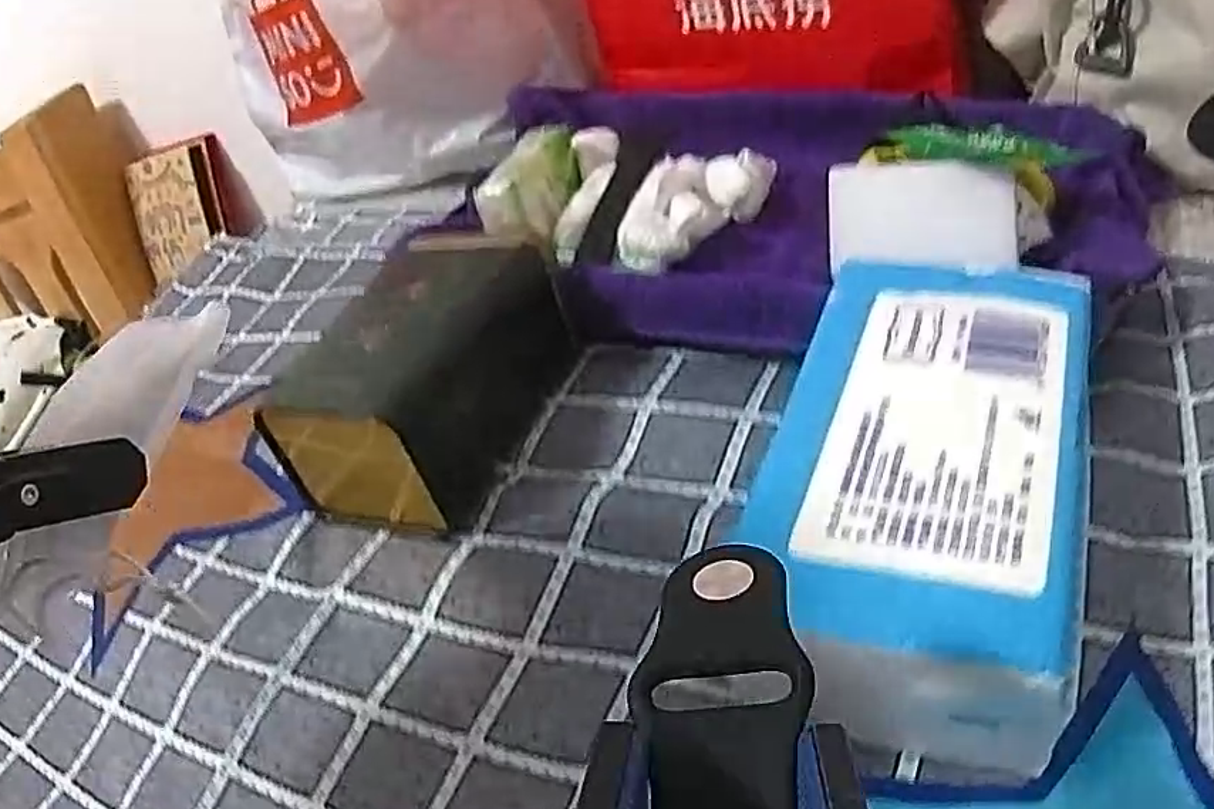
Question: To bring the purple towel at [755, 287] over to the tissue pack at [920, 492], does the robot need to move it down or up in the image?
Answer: Down.

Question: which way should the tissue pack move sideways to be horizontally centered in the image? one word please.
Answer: Left.

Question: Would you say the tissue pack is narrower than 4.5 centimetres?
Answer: No.

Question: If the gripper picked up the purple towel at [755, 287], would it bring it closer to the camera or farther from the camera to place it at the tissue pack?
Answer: Closer.

